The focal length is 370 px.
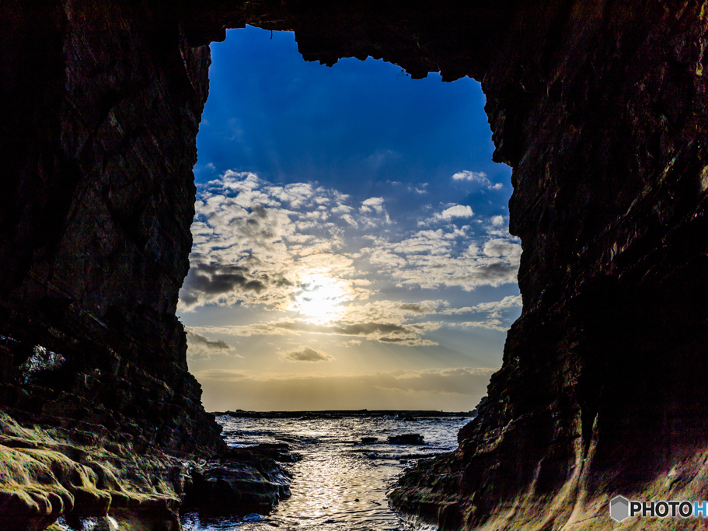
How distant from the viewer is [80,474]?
321 inches

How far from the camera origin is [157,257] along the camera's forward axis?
19314mm

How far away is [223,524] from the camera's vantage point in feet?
40.8

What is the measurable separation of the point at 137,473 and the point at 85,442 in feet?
6.00

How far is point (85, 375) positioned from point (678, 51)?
17.9m

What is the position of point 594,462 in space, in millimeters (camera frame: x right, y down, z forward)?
(5260, 4310, 8240)

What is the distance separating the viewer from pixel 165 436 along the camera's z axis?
16.0m

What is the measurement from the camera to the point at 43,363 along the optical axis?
1086 centimetres

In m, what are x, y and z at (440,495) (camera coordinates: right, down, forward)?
(3.03, 8.11, 13.16)

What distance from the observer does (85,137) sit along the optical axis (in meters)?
13.3

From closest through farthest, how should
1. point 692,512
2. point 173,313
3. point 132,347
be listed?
point 692,512, point 132,347, point 173,313

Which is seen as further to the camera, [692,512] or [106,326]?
[106,326]

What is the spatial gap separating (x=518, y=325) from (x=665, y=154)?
28.8 ft

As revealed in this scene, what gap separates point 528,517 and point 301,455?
2652cm

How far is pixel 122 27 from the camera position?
15.5m

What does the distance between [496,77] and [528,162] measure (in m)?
4.78

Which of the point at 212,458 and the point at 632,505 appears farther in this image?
the point at 212,458

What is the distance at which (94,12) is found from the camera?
1378 cm

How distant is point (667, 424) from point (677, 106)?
6424 millimetres

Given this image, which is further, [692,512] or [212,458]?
[212,458]

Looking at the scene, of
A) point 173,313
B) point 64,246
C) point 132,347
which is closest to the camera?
point 64,246

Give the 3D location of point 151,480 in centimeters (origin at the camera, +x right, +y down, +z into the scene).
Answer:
(-649, 684, 1176)

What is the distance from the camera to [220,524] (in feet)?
40.7
